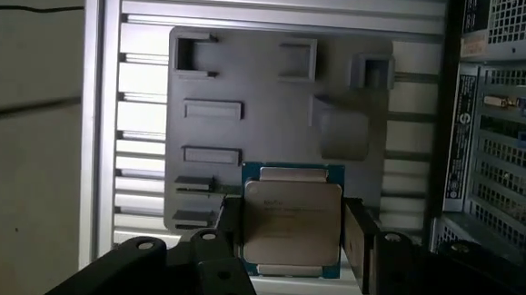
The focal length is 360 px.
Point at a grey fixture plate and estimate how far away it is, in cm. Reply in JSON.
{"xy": [272, 106], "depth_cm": 35.4}
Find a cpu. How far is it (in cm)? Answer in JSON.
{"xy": [292, 216], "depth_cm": 15.7}
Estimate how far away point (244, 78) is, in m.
0.353
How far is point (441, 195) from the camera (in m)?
0.345
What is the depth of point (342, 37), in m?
0.350
